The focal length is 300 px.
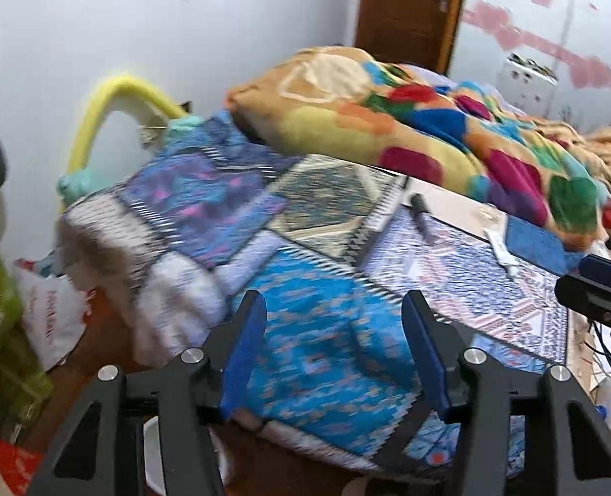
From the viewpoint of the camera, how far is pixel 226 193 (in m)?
0.440

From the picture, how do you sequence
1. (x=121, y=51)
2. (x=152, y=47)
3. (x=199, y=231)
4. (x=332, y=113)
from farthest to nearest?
(x=152, y=47), (x=121, y=51), (x=332, y=113), (x=199, y=231)

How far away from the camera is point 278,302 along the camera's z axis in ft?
1.159

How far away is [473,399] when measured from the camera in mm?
62

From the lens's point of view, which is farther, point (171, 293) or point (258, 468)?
point (258, 468)

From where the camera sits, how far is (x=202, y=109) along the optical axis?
4.446 ft

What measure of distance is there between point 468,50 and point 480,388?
89.82 inches

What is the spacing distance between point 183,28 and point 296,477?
5.256 ft

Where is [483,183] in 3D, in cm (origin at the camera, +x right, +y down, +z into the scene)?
(35.6, -12.5, 52.3)

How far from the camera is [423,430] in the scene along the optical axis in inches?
11.87

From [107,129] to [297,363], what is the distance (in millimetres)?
1093

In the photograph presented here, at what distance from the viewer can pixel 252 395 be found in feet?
1.100

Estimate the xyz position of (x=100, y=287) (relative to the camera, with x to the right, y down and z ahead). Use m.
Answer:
(-0.378, 0.080, 0.461)

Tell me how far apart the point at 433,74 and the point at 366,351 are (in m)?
1.223

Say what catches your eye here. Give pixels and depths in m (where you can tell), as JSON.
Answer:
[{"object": "white trash bin", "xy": [156, 451]}, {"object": "bright patchwork blanket", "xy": [458, 125], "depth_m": 0.574}, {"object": "blue patterned sheet", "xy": [314, 337], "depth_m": 0.342}, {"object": "white plastic bag", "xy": [53, 313]}, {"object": "white tube-like scrap", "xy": [502, 253], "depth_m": 0.397}]

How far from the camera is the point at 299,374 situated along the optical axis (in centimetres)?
33.5

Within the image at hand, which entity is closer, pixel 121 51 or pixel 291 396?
pixel 291 396

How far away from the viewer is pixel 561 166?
1.596 ft
